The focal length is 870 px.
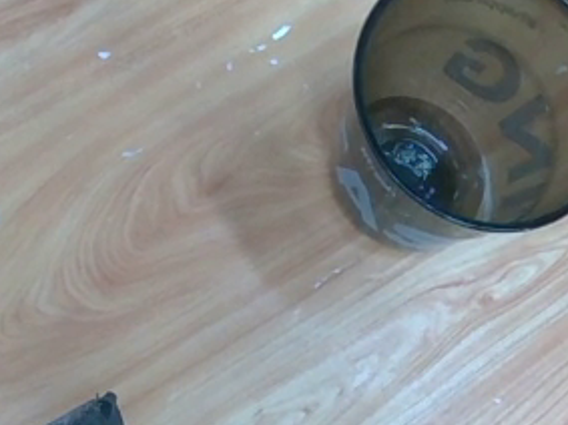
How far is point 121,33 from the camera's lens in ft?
1.158

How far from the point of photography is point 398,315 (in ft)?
1.122

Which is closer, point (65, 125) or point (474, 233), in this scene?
point (474, 233)

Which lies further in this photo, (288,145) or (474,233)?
(288,145)

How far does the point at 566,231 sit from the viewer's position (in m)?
0.364

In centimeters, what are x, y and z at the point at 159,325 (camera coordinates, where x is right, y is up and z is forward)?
(-4.5, -4.3, 32.6)

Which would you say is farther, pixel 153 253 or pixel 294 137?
pixel 294 137

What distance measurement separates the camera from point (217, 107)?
0.352 meters

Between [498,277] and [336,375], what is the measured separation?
0.266ft

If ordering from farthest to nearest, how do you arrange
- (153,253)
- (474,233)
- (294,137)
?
(294,137) → (153,253) → (474,233)

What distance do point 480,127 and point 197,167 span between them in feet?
0.374

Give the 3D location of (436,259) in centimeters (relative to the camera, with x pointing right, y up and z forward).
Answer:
(6.3, -1.9, 35.1)

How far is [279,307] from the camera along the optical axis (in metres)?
0.335

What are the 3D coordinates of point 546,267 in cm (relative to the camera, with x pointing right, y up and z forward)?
(11.1, -2.3, 35.8)

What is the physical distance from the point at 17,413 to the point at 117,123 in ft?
0.374

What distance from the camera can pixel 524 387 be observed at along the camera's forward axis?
1.125 feet

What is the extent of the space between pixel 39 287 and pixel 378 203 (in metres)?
0.127

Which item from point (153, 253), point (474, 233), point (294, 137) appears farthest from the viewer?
point (294, 137)

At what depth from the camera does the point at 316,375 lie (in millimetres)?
330

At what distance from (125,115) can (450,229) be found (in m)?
0.141

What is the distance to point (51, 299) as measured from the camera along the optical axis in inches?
12.67

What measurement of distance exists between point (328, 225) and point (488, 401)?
0.096 meters

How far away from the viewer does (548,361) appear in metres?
0.348
